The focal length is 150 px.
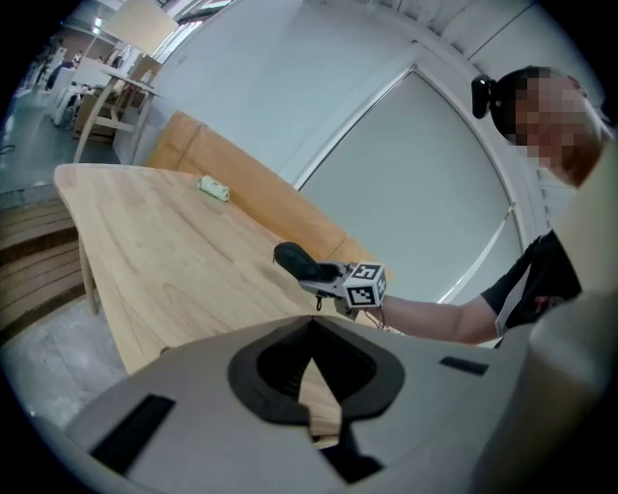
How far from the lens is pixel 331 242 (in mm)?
801

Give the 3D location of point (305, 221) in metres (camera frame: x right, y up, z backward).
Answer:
(-0.021, 0.128, -0.778)

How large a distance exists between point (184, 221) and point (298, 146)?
674mm

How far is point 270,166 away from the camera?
75.1 centimetres

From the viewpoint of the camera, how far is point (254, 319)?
0.972ft

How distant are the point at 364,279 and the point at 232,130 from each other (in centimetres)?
108.1

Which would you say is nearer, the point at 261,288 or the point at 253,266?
the point at 261,288

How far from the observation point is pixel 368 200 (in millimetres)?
919

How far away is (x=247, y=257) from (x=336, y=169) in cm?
78.2

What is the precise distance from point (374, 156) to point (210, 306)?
112.5 centimetres

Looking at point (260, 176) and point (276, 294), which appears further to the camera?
point (260, 176)

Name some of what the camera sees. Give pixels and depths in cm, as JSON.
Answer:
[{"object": "case", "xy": [293, 260], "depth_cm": 33.9}]

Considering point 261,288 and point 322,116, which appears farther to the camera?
point 322,116

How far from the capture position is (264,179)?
2.410ft

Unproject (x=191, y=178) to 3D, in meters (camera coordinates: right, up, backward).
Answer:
(-0.596, 0.335, -0.581)

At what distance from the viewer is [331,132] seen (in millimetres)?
682

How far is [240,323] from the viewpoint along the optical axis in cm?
26.5

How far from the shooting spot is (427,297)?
3.519 ft
